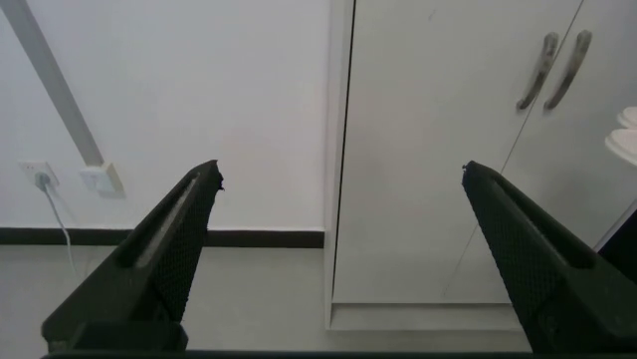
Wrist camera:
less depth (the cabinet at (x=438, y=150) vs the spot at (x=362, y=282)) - The cabinet at (x=438, y=150)
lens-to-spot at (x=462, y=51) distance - 31 centimeters
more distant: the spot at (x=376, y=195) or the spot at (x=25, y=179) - The spot at (x=25, y=179)
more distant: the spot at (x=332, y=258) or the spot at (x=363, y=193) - The spot at (x=332, y=258)
